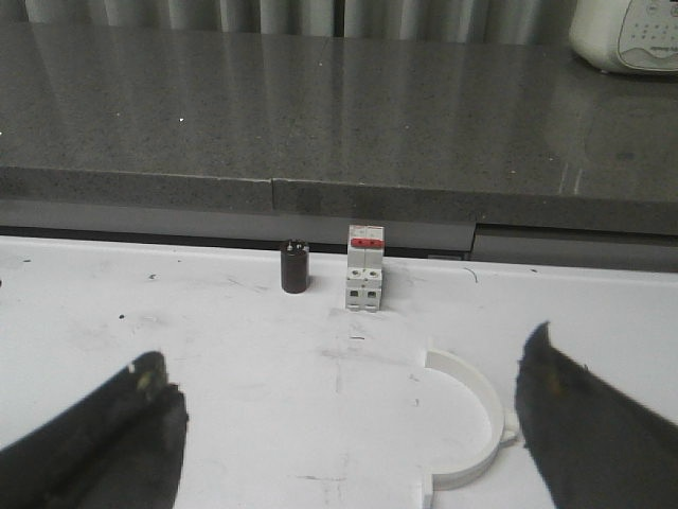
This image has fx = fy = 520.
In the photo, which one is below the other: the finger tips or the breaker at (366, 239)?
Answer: the finger tips
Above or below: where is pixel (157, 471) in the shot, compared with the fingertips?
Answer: below
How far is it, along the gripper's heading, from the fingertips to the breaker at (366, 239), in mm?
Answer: 382 millimetres
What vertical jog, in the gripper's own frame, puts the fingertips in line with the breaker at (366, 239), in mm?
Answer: down by 105 millimetres
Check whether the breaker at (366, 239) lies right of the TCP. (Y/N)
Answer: Y
